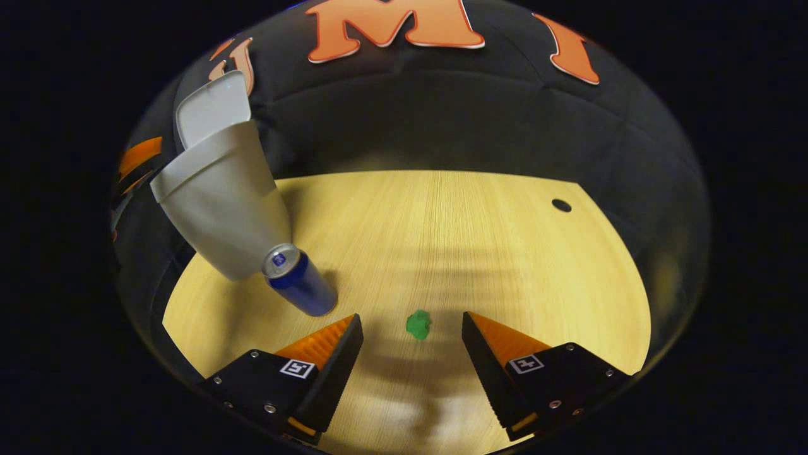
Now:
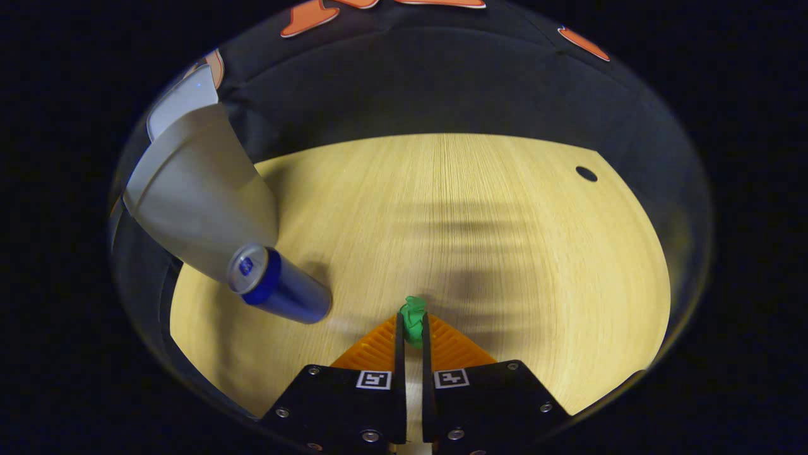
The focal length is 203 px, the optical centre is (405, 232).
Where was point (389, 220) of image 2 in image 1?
[388, 241]
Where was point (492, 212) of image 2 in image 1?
[470, 238]
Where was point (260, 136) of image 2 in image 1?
[279, 155]
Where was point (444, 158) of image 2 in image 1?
[436, 194]
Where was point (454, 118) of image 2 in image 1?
[448, 158]
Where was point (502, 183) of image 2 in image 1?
[481, 215]
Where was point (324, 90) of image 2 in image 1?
[342, 126]
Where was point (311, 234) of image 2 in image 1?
[322, 247]
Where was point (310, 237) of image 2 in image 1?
[322, 249]
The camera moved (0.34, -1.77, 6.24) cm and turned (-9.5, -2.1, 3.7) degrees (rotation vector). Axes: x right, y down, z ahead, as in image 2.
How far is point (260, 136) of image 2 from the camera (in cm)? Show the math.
In image 1: (279, 155)
Lens distortion: too large to triangulate
Depth by eye ≈ 27.6 cm
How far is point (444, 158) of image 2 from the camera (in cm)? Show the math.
In image 1: (436, 194)
Lens distortion: too large to triangulate
Depth by eye ≈ 30.9 cm
